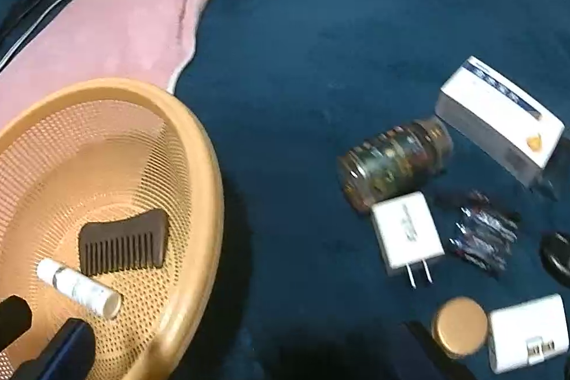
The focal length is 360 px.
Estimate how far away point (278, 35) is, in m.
0.369
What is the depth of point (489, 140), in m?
0.230
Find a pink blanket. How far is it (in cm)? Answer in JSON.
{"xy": [132, 23], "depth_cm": 47.8}
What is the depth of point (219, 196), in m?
0.187
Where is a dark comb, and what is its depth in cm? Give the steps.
Pixel: (132, 242)
Edge pixels: (121, 220), (127, 269)
Span in pixels = √((127 − 121)² + (269 − 220)²) = 49 px
True span ≈ 4.4 cm
Depth = focal length × true span ÷ span in pixels = 360 × 4.4 ÷ 49 = 32.3 cm
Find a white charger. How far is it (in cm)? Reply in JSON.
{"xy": [405, 232], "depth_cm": 21.9}
